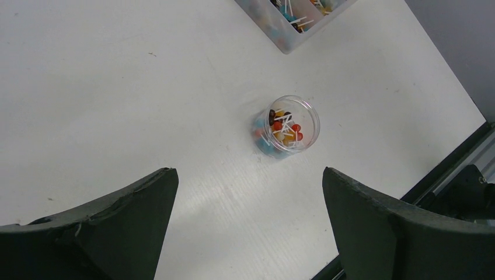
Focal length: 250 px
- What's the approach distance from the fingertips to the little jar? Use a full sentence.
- In the gripper's forward direction, the gap from the tips to the little jar measures 7.7in.
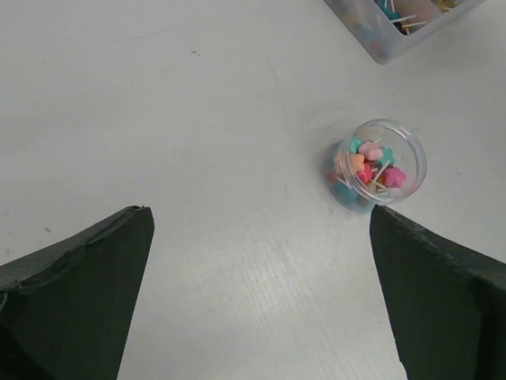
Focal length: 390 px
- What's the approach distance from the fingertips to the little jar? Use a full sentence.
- In the gripper's forward direction, the gap from the tips to the little jar measures 7.1in.
